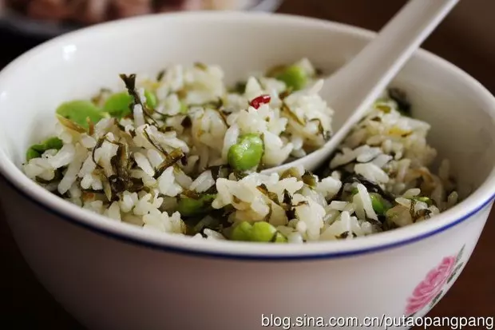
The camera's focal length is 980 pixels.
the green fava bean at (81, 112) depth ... 308 millimetres.
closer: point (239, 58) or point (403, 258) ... Point (403, 258).
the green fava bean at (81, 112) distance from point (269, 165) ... 64 millimetres.
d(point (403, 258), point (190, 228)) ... 61 millimetres.
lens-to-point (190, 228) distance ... 267 millimetres.
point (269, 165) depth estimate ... 291 millimetres.
